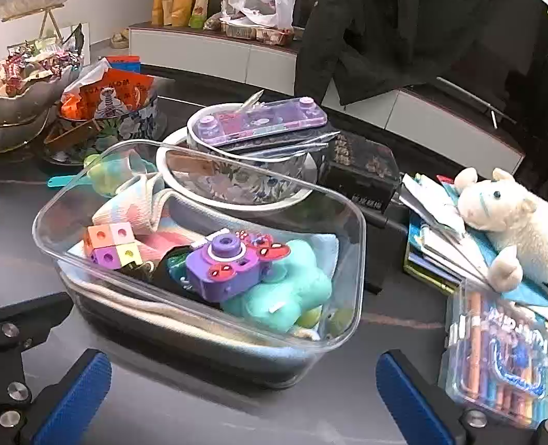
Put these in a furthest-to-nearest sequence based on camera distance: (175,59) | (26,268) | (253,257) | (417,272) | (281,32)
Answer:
(175,59)
(281,32)
(417,272)
(26,268)
(253,257)

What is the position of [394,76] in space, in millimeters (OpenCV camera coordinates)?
(514, -622, 1169)

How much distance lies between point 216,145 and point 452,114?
122.4 centimetres

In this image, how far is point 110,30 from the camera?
2160mm

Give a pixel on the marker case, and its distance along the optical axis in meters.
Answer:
(506, 364), 0.240 meters

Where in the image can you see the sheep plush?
(521, 230)

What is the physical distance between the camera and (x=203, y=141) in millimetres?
341

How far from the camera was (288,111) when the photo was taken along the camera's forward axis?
0.382 m

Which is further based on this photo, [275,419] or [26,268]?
[26,268]

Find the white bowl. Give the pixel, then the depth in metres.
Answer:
(201, 178), 0.336 metres

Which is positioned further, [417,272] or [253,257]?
[417,272]

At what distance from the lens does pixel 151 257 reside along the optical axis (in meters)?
0.272

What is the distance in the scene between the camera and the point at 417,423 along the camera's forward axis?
74 mm

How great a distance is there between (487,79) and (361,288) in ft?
5.446

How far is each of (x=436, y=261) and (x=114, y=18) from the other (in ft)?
9.954

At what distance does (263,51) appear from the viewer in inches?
48.56

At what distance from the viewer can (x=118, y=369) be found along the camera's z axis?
0.212 metres

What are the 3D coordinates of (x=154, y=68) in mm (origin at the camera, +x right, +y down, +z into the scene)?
(-589, -813, 1420)

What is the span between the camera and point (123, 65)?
0.401 meters

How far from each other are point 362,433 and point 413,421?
179 mm
